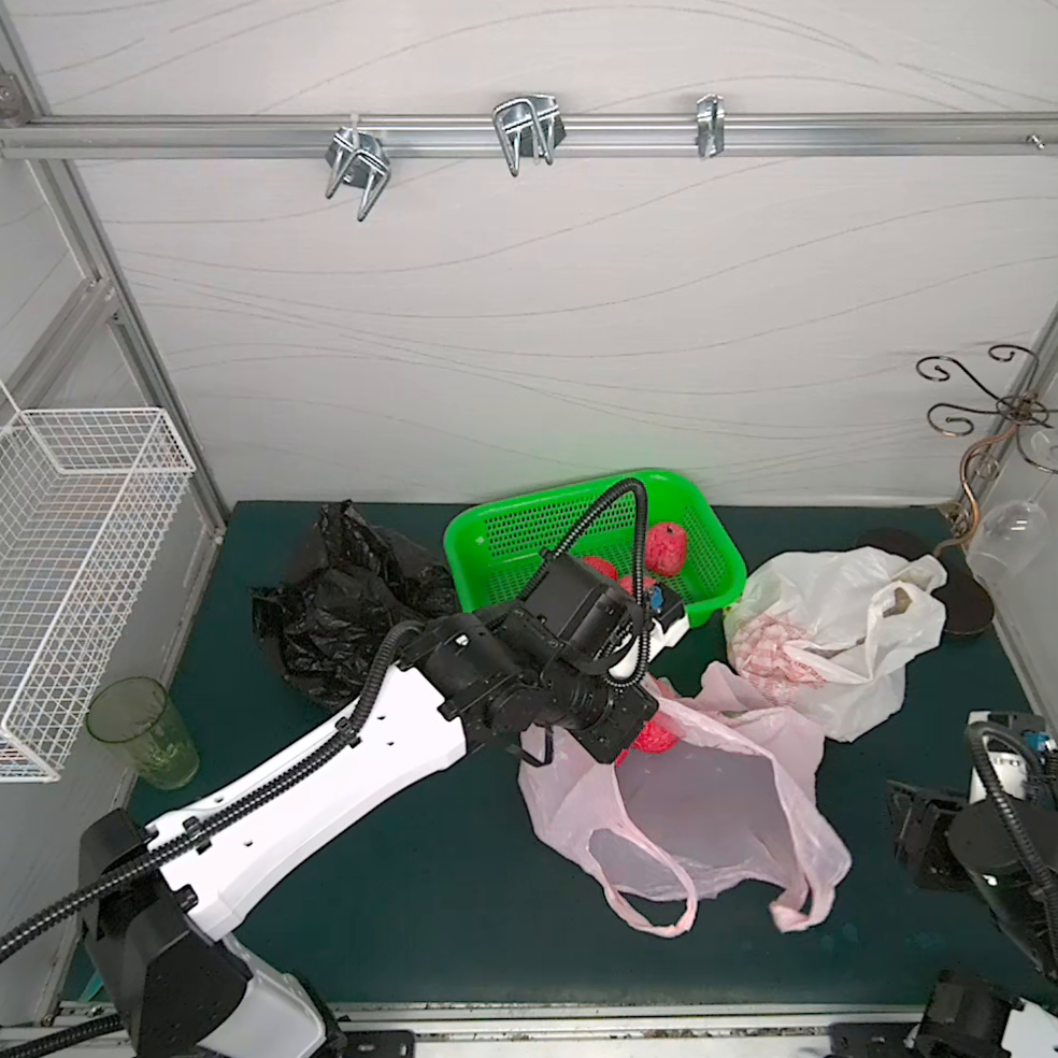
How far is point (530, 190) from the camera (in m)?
0.902
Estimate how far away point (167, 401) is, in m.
1.079
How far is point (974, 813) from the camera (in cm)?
50.9
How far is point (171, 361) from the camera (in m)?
1.061
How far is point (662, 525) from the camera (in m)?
1.141
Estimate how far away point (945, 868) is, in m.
0.594
